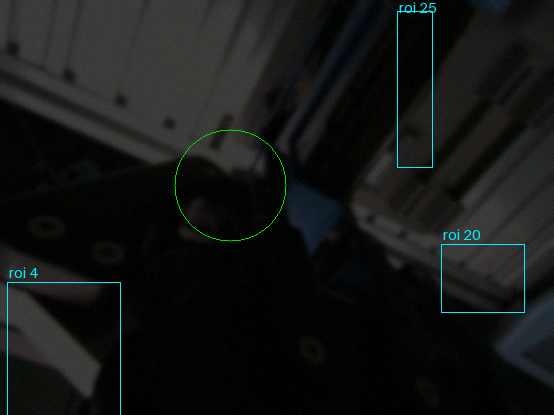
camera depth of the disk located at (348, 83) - 116 mm.
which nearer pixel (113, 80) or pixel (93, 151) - Pixel (113, 80).
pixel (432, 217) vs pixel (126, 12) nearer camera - Pixel (126, 12).
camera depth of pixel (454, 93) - 260 mm.
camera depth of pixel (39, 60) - 250 mm.
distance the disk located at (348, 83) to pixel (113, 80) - 213 mm.
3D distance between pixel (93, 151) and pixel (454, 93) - 1155 mm.
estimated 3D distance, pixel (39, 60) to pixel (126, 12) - 76 mm.
